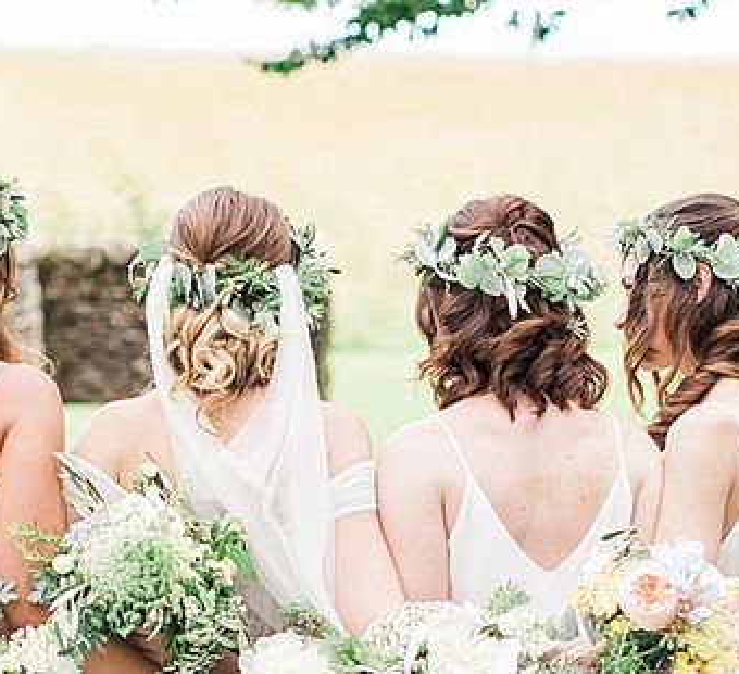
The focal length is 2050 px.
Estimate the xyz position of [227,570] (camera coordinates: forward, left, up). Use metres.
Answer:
(3.55, 0.25, -0.41)

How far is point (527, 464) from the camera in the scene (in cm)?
389

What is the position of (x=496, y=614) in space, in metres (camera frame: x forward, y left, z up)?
(3.68, -0.23, -0.50)

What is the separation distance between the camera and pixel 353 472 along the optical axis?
3.85m

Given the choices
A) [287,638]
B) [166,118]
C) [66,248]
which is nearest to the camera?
[287,638]

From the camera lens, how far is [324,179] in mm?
40818

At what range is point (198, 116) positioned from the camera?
45.6m

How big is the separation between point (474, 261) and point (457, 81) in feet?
148

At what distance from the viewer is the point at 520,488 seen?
388cm

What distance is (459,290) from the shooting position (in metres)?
3.92

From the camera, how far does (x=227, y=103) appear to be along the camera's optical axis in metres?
46.6

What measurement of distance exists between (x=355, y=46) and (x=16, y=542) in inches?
305

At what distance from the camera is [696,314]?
13.5 feet

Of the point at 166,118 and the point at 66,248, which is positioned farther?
the point at 166,118

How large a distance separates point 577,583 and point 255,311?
0.77m

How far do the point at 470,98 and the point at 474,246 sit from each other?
144 ft

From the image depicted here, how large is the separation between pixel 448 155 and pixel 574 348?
3897 cm

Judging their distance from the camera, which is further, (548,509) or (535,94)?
(535,94)

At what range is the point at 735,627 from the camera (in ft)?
11.5

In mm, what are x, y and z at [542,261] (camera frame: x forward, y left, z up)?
(3878, -319, 138)

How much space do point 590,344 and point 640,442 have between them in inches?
8.5

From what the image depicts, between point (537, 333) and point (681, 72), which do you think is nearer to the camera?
point (537, 333)

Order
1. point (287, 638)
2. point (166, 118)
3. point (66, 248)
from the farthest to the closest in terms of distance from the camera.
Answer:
1. point (166, 118)
2. point (66, 248)
3. point (287, 638)
